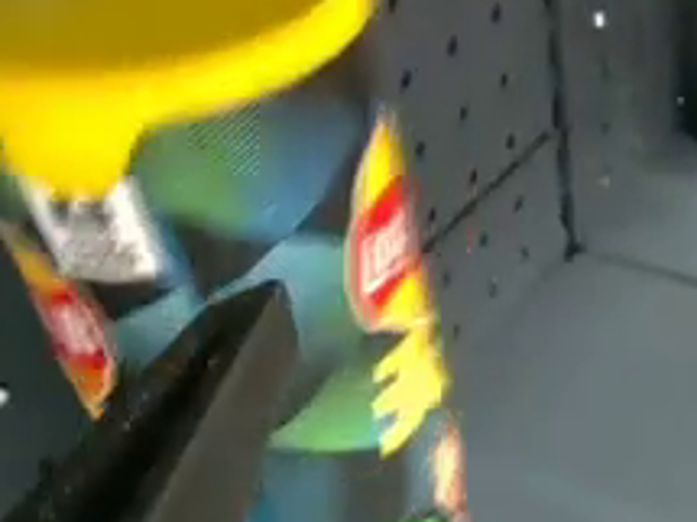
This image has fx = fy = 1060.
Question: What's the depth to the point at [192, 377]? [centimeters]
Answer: About 11.2 cm.

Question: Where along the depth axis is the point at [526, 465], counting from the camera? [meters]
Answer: About 0.355 m.

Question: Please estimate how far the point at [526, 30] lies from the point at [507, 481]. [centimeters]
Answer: About 16.9 cm.

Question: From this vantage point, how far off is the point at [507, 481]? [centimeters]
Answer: About 35.1 cm.

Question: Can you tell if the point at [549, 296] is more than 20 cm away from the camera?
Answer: Yep.

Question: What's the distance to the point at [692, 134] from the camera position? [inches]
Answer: About 20.0 in.

